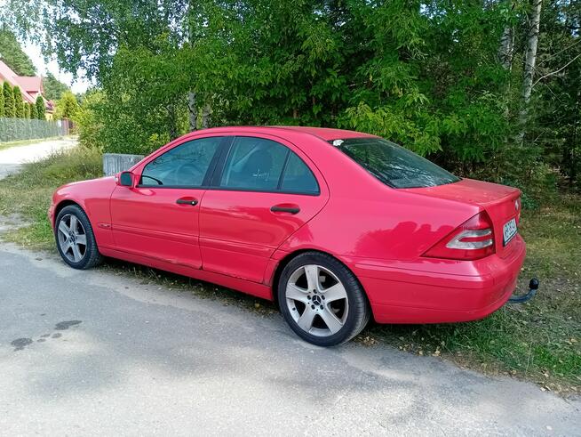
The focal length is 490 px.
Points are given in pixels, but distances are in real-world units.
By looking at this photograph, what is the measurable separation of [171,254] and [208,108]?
18.1ft

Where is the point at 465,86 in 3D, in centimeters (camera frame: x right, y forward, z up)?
(255, 716, 192)

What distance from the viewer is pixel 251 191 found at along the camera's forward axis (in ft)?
12.4

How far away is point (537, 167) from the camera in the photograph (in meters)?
8.31

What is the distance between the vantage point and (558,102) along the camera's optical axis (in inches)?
417

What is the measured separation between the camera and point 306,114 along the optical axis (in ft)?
25.1

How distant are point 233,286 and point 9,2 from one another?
12.5m

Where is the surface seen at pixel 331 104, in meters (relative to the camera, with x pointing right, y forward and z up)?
(0.65, 7.68, 1.78)

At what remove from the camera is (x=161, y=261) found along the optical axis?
444 centimetres

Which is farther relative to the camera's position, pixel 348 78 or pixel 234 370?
pixel 348 78

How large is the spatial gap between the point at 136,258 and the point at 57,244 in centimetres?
136

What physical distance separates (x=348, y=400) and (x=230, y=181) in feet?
6.38

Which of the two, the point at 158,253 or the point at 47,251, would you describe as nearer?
the point at 158,253

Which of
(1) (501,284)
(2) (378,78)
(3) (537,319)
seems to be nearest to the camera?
(1) (501,284)

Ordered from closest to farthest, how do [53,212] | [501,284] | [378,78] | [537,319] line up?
[501,284] < [537,319] < [53,212] < [378,78]

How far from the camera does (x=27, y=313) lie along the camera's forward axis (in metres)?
3.99

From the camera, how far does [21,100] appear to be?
45.9 metres

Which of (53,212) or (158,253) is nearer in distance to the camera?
(158,253)

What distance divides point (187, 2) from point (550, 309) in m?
10.3

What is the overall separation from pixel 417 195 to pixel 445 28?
429 cm

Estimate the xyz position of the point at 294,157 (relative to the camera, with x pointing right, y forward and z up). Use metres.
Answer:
(0.03, 3.68, 0.46)

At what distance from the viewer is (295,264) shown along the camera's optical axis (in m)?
3.54

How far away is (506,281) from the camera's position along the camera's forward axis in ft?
10.5
